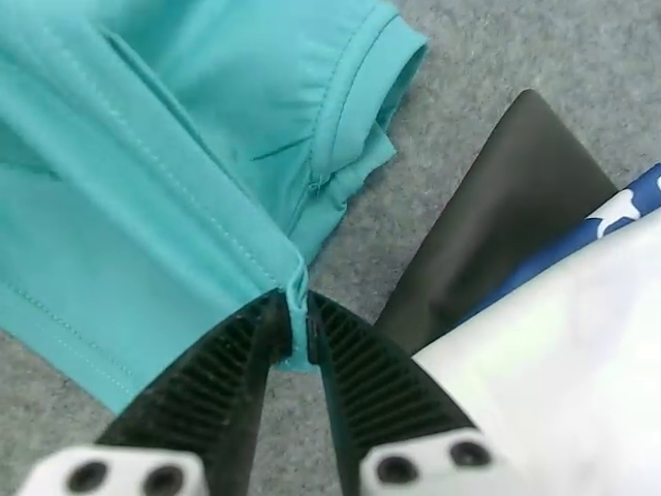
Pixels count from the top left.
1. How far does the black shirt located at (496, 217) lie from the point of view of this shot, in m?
0.196 meters
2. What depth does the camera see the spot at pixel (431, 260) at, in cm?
19.3 centimeters
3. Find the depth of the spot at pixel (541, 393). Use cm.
16.5 centimeters
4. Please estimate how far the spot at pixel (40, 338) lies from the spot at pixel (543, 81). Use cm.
25.2 centimeters
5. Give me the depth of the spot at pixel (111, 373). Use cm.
19.2 centimeters
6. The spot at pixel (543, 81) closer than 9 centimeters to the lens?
No
